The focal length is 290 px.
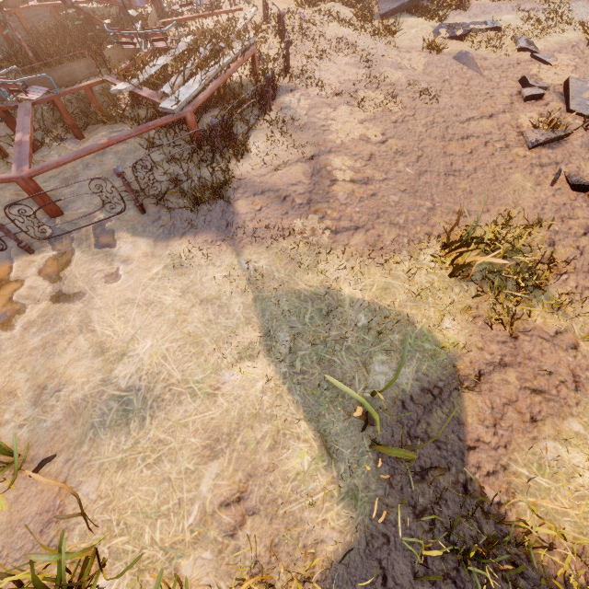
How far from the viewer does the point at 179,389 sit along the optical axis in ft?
12.5

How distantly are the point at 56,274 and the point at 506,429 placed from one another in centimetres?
698

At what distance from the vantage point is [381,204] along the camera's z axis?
17.9 ft

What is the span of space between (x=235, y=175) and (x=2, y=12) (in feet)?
25.3

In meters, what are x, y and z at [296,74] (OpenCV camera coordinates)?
(0.06, -5.88, 7.85)

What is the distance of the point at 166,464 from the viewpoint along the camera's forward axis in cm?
336

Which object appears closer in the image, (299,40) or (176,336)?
(176,336)

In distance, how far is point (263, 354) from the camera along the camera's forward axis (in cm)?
397

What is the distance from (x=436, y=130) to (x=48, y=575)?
30.5 feet

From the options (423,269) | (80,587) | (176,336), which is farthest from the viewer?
(423,269)

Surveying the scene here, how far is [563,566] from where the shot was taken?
2.85 m

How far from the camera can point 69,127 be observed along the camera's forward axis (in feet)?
22.9

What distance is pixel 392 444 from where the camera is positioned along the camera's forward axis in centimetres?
341

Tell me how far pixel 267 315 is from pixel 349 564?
2877 millimetres

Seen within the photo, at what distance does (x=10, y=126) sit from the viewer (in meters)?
6.49

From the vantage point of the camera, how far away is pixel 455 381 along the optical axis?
12.4 feet

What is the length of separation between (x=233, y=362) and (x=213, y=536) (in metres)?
1.83

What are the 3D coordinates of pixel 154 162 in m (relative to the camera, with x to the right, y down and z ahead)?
(-2.85, -2.68, 5.98)

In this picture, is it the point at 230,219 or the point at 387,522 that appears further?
the point at 230,219

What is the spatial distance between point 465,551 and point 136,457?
3.56 metres

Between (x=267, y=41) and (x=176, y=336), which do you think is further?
(x=267, y=41)

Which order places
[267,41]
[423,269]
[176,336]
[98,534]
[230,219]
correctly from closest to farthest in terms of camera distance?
[98,534] → [176,336] → [423,269] → [230,219] → [267,41]

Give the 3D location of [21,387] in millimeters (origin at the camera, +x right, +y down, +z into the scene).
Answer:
(-3589, 1228, 3873)
